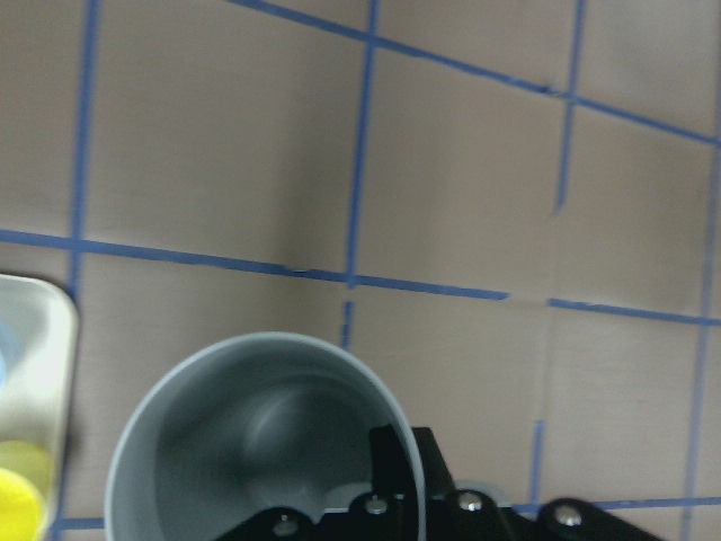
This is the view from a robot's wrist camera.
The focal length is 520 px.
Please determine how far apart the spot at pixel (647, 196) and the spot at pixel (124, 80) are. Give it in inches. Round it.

Approximately 23 in.

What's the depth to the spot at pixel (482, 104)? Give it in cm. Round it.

55 cm from the camera.

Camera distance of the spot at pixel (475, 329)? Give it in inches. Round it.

22 in.

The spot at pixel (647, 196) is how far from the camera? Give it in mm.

640 mm, roughly.

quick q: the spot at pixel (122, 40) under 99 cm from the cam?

Yep

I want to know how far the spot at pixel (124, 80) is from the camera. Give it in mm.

435 mm, roughly.

